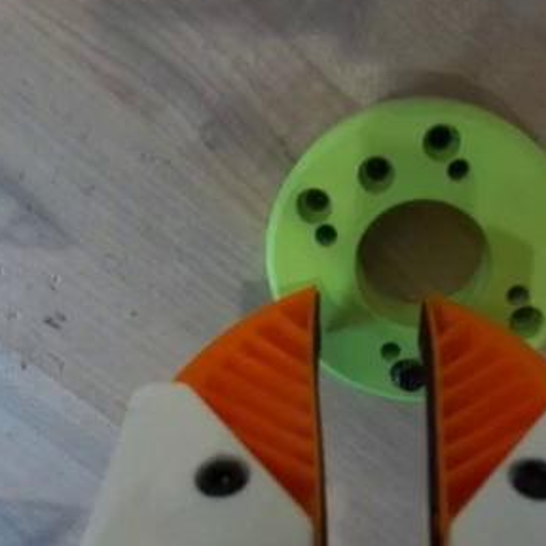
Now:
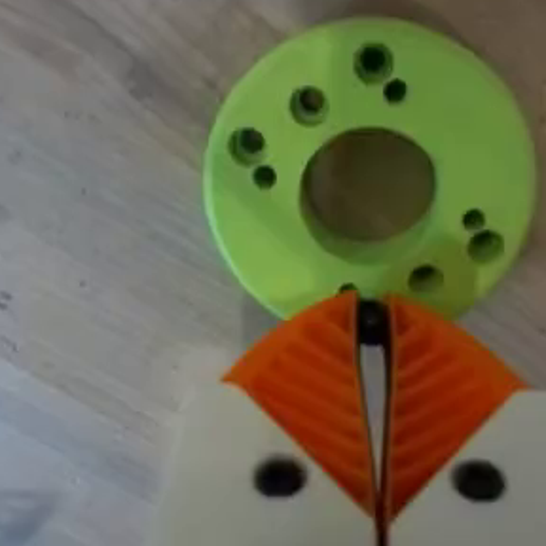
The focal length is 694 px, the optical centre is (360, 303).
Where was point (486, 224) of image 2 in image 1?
[529, 300]
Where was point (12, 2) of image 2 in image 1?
[107, 50]
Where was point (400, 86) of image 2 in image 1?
[464, 165]
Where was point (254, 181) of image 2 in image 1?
[316, 237]
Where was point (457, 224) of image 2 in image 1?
[502, 298]
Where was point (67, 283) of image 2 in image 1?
[120, 311]
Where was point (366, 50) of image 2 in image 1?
[435, 129]
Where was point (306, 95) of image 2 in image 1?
[373, 164]
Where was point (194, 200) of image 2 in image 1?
[251, 246]
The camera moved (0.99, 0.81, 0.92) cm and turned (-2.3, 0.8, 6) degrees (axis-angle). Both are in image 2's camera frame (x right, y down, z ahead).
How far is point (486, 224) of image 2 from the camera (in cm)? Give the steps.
In image 1: (529, 300)
Lens distortion: small
Without the rotation = (529, 300) rotated by (2.3, -0.8, -6) degrees = (516, 255)
Shift in y = 255 - 224 = 31 px
Pixels from centre = 255 - 303 = -48 px
Depth = (focal length * move down - pixels from centre * move ahead) / shift = (694 * 0.81 - (-48) * 0.92) / 31 = (562.14 - (-44.16)) / 31 = 606.3 / 31 = 19.6 cm
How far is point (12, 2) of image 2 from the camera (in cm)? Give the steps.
In image 1: (107, 50)
Lens distortion: small
Without the rotation = (107, 50) rotated by (2.3, -0.8, -6) degrees = (65, 46)
Shift in x = 65 - 12 = 53 px
Pixels from centre = 65 - 360 = -295 px
Depth = (focal length * move right - pixels from centre * move ahead) / shift = (694 * 0.99 - (-295) * 0.92) / 53 = (687.06 - (-271.4)) / 53 = 958.46 / 53 = 18.1 cm
